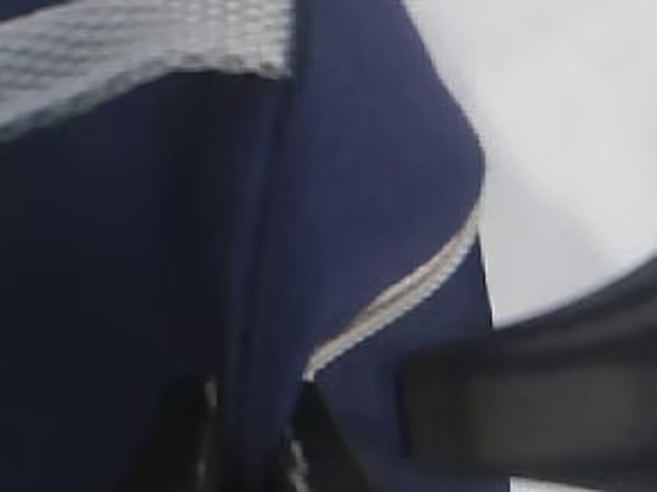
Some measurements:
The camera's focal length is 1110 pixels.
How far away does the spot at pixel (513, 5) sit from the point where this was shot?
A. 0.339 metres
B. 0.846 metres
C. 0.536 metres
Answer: C
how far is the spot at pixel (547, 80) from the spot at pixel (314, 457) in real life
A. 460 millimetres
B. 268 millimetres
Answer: A
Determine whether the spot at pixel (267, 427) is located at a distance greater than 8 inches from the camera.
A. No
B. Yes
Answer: A
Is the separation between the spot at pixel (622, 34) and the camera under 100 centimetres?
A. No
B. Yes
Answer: B
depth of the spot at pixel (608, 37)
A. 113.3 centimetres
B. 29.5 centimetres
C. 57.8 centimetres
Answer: C
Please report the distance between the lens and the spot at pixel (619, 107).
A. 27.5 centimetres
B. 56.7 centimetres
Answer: B
